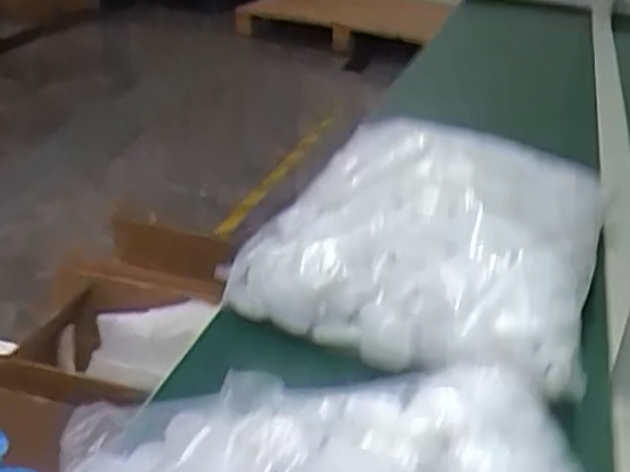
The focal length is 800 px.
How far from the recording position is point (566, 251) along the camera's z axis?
55.2 cm

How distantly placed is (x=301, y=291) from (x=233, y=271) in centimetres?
6.0

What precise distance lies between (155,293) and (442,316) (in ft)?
1.833

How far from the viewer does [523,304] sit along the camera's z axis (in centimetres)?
52.7

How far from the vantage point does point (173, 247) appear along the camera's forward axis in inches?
52.75

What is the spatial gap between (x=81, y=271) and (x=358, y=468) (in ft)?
2.448

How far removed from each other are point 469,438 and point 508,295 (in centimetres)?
11.8

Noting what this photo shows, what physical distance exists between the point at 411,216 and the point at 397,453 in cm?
21.8

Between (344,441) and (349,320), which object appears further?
(349,320)

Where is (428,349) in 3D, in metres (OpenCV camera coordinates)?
(0.077, 0.077, 0.542)

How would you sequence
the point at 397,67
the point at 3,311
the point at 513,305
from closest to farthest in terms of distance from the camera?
the point at 513,305 → the point at 3,311 → the point at 397,67

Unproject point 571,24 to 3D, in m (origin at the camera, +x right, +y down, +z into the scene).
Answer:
(0.444, -0.366, 1.365)

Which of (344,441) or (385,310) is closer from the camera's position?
(344,441)

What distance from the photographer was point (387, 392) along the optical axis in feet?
1.584

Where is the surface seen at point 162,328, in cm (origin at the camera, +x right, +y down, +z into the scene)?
(-15.5, 9.5, 82.3)

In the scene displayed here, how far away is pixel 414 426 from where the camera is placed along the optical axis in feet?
1.456

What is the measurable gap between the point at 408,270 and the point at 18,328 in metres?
1.212

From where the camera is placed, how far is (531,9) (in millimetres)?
1390

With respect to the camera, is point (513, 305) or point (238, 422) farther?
point (513, 305)

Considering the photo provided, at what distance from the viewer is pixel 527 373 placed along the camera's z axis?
0.523 meters

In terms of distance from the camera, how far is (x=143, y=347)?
32.94 inches

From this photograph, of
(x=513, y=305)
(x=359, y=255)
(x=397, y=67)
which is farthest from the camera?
(x=397, y=67)

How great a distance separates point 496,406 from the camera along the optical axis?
472mm
